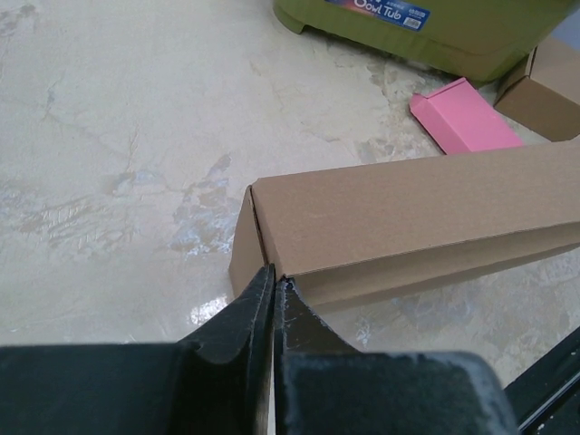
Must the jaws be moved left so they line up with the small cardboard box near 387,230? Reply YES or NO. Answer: NO
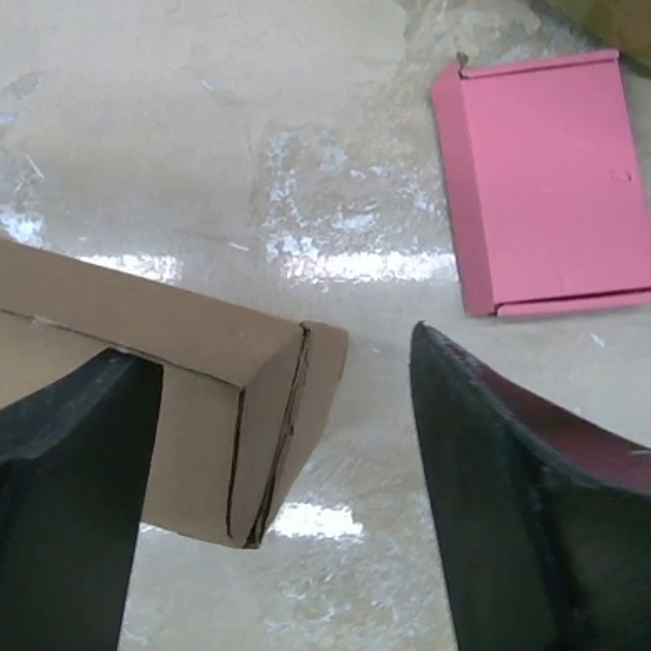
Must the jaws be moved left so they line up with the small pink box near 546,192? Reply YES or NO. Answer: NO
